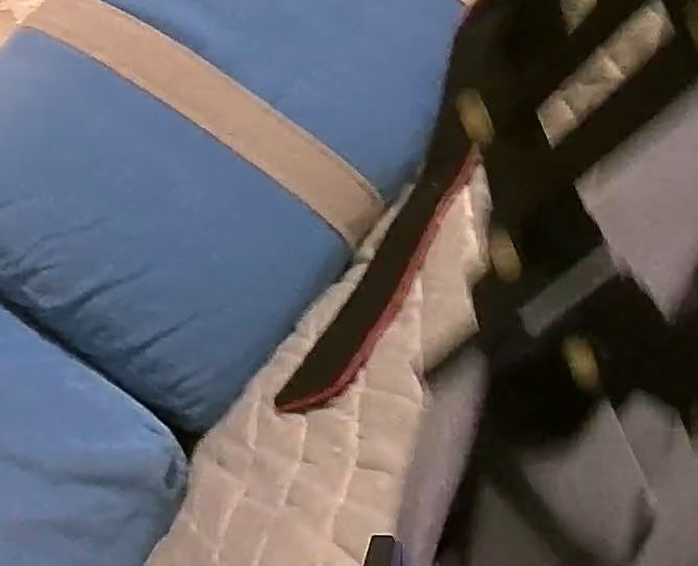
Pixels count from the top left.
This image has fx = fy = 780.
### In this picture, how far from the camera is the spot at pixel x=276, y=179? Tell me briefly.
Approximately 21.8 inches.

### please estimate depth for the spot at pixel x=170, y=262
Tell me briefly.
Close to 20.9 inches.

### What is the depth value of the spot at pixel x=426, y=116? Answer in a sentence.
It's roughly 23.2 inches from the lens.

